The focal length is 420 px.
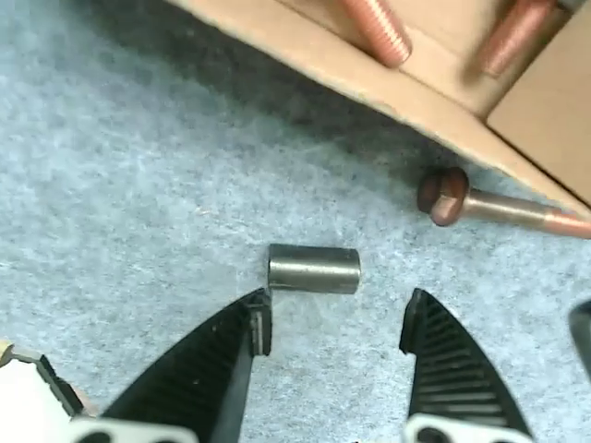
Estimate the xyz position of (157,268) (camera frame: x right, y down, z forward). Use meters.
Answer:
(-0.059, 0.018, 0.165)

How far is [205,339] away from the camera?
101mm

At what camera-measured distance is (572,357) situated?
0.208 metres

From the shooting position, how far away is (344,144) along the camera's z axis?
5.35 inches

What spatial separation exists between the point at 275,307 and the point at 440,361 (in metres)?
0.097

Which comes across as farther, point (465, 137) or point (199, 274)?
point (199, 274)

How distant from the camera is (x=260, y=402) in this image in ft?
0.729

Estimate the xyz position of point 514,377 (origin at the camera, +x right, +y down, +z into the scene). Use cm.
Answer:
(10.8, 8.0, 21.6)

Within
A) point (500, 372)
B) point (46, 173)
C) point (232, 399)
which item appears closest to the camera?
point (232, 399)

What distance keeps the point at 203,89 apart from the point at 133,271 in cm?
8.2

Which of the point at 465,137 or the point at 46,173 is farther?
the point at 46,173

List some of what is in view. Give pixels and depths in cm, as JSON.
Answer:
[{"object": "grey carpet", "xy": [112, 166], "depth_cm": 13.8}, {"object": "cardboard box", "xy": [351, 69], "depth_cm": 8.7}]

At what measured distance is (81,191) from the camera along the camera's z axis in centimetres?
14.3

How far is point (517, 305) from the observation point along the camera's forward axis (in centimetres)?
18.5

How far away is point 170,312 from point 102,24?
0.115 meters

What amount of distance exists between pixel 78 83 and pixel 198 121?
34mm

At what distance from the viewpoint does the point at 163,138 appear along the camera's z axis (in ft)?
0.435

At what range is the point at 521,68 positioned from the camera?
0.119 metres
